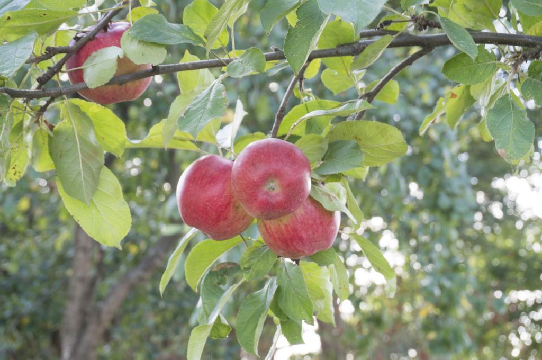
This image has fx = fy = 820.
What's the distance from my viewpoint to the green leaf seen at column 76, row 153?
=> 0.739m
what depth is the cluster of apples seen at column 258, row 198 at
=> 0.684m
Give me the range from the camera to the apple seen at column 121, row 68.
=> 0.740m
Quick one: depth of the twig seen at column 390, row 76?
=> 0.772m
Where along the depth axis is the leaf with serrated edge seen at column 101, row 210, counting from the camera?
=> 0.759m
